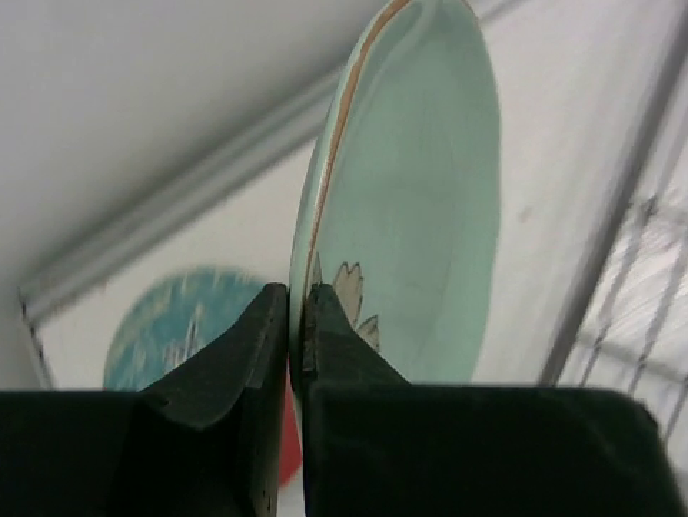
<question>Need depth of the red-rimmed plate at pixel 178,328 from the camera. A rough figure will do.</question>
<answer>53 cm</answer>
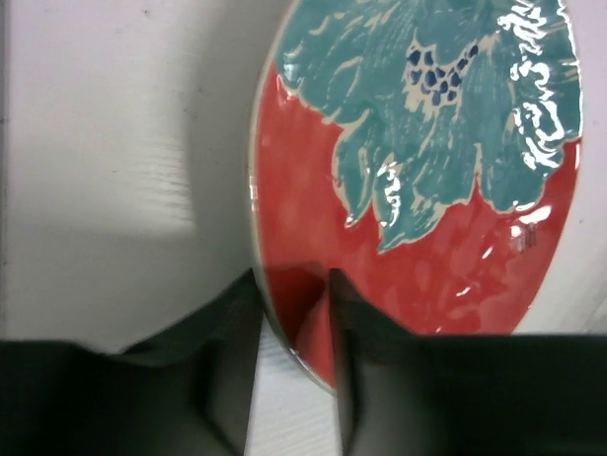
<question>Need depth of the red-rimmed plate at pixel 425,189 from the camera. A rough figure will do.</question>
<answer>17 cm</answer>
